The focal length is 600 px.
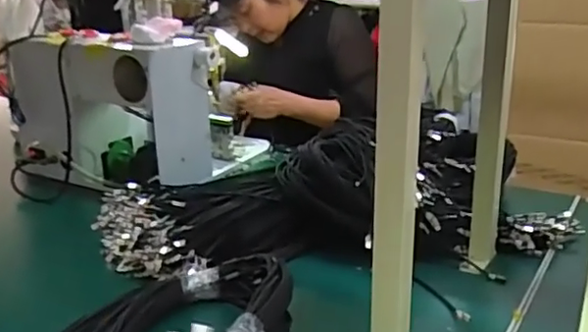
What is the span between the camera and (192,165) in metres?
1.14

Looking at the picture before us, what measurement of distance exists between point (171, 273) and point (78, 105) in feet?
1.56

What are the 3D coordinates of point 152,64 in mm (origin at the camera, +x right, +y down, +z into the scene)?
(-240, -172, 1022)

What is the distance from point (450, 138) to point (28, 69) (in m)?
0.81

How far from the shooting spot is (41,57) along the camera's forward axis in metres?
1.17

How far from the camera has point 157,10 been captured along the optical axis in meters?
1.21

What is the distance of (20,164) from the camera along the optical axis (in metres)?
1.21

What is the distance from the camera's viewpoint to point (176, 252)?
0.82 m

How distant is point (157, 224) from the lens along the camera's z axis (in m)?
0.86

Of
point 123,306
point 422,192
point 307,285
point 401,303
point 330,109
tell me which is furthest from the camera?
point 330,109

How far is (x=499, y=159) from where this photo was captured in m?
0.82

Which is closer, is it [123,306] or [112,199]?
[123,306]

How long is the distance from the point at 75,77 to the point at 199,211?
0.42 meters

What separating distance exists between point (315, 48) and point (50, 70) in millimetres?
620

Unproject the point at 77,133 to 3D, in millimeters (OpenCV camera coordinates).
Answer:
(-414, -63, 1155)

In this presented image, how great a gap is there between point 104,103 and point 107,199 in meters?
0.26

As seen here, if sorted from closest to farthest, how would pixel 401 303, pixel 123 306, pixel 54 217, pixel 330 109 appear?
pixel 401 303, pixel 123 306, pixel 54 217, pixel 330 109

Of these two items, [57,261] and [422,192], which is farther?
[57,261]

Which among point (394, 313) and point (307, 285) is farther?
point (307, 285)

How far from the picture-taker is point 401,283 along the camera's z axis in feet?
1.90

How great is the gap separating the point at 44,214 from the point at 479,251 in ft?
2.81

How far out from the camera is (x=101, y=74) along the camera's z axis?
1.16 m

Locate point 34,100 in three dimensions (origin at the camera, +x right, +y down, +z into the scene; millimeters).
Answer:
(-511, -128, 1187)
